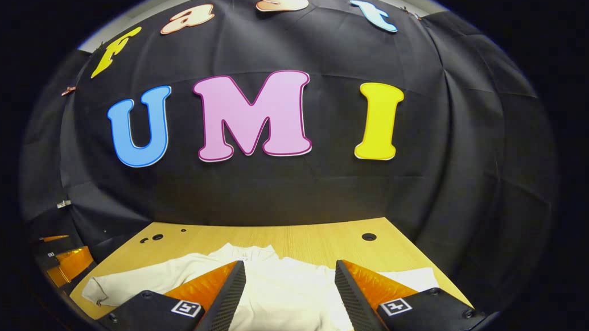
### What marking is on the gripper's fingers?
Black and white square tags

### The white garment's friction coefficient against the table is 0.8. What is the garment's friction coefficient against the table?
0.8

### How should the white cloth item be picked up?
Pinch a fold of the fabric gently and lift it slowly so it doesn't snag or stretch.

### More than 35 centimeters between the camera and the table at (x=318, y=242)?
yes

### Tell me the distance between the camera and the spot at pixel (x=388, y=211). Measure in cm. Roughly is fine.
about 70 centimeters

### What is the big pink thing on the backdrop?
A letter M

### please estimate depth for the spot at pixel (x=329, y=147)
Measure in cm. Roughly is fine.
about 58 centimeters

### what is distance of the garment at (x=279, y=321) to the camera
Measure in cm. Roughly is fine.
about 23 centimeters

